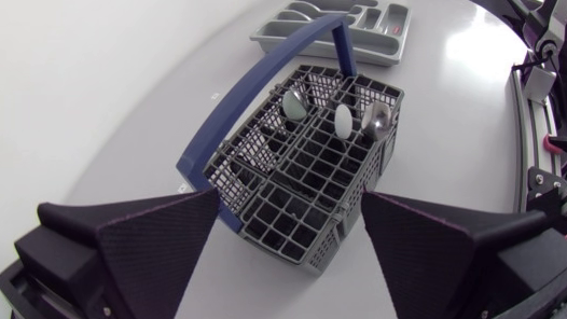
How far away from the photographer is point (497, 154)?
27.6cm

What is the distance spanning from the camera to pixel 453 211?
0.058 meters

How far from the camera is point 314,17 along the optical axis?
2.021 ft

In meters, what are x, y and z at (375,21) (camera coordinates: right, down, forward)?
(0.237, -0.353, 0.525)

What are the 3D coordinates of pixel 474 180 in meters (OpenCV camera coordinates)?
(0.273, 0.039, 0.273)

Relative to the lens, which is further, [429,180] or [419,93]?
[419,93]

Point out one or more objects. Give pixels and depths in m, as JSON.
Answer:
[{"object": "basket", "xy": [285, 226], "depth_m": 0.204}]

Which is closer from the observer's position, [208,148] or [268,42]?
[208,148]

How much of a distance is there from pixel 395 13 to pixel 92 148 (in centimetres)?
94.1

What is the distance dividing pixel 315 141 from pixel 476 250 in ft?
0.668

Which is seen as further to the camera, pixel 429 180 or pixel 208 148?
pixel 429 180

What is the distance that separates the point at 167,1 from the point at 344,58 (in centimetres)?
63.3

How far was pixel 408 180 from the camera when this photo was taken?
310 mm

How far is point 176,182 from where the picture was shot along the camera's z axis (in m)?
0.421

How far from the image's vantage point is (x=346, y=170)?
22.3 cm

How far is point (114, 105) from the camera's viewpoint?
569 mm

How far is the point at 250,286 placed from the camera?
29.0cm

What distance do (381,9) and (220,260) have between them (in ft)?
2.153
